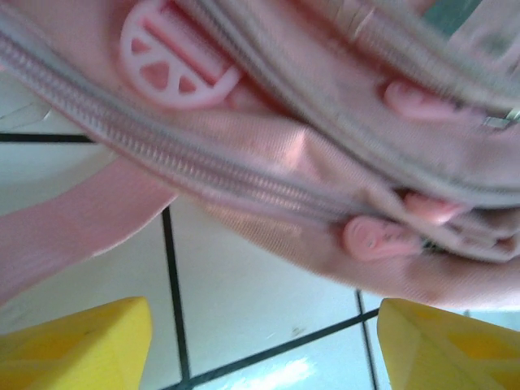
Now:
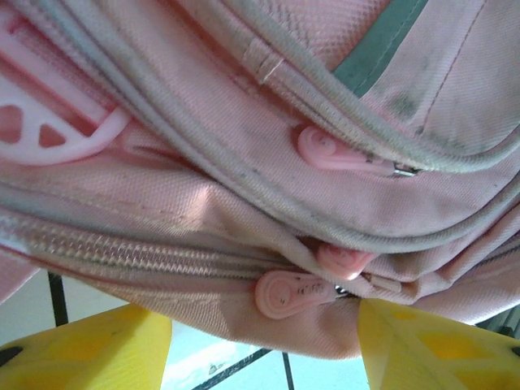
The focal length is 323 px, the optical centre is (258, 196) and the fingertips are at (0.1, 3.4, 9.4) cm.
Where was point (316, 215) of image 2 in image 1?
[404, 156]
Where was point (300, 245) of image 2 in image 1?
[387, 192]
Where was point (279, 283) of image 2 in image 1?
[366, 228]
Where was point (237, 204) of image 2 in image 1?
[329, 149]
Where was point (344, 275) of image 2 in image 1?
[433, 218]
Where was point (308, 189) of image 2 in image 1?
[396, 134]
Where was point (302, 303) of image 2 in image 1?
[388, 250]
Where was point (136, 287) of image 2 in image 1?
[243, 210]
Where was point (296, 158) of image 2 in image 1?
[383, 108]
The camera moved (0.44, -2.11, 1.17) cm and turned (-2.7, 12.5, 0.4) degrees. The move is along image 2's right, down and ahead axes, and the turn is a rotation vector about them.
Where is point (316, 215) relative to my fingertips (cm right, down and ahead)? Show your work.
In image 1: (404, 156)
Lens distortion: small
With the camera's turn undone = (404, 156) rotated by (2.7, -12.5, -0.4) degrees = (326, 143)
Shift in y = 143 − 215 = -72 px
Pixels from centre = 143 − 196 = -53 px
Depth = (focal length × move down − pixels from centre × move ahead) ÷ shift = (323 × (-2.11) − (-53) × 1.17) ÷ (-72) = (-681.53 − (-62.01)) ÷ (-72) = -619.52 ÷ (-72) = 8.6 cm
Right of the camera = (x − centre x) × depth ÷ focal length = (316 − 258) × 8.6 ÷ 323 = 1.5 cm
Down from the camera = (y − centre y) × depth ÷ focal length = (215 − 196) × 8.6 ÷ 323 = 0.5 cm
From the fingertips = (right, down, depth) − fingertips = (1.5, 0.5, 8.6) − (0.1, 3.4, 9.4) = (1.4, -2.9, -0.8) cm
Would closing now pinch that exact spot? no
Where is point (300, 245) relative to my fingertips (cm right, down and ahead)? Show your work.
In image 1: (387, 192)
Lens distortion: small
With the camera's turn undone = (387, 192) rotated by (2.7, -12.5, -0.4) degrees = (311, 177)
Shift in y = 177 − 245 = -68 px
Pixels from centre = 177 − 196 = -19 px
Depth = (focal length × move down − pixels from centre × move ahead) ÷ shift = (323 × (-2.11) − (-19) × 1.17) ÷ (-68) = (-681.53 − (-22.23)) ÷ (-68) = -659.3 ÷ (-68) = 9.7 cm
Right of the camera = (x − centre x) × depth ÷ focal length = (300 − 258) × 9.7 ÷ 323 = 1.3 cm
Down from the camera = (y − centre y) × depth ÷ focal length = (245 − 196) × 9.7 ÷ 323 = 1.5 cm
From the fingertips = (right, down, depth) − fingertips = (1.3, 1.5, 9.7) − (0.1, 3.4, 9.4) = (1.2, -1.9, 0.3) cm
Would closing now pinch that exact spot? maybe
